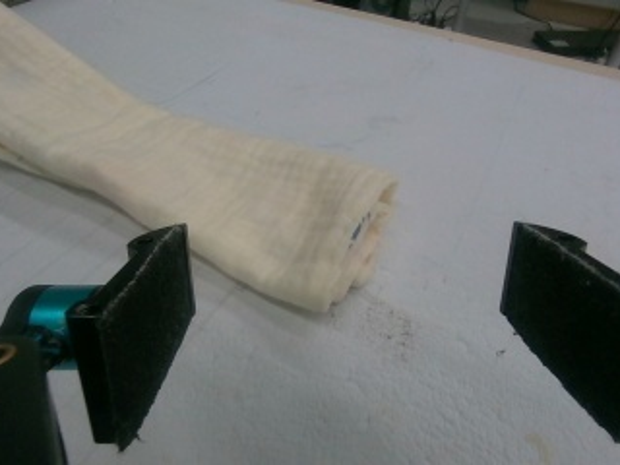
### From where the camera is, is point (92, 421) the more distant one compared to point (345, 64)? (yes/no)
no

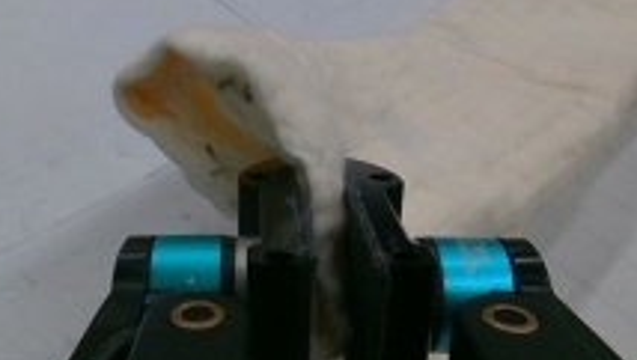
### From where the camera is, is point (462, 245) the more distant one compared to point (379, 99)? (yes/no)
no

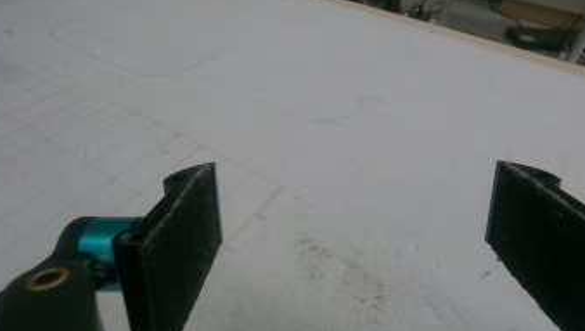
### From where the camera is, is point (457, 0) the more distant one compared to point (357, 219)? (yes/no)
yes

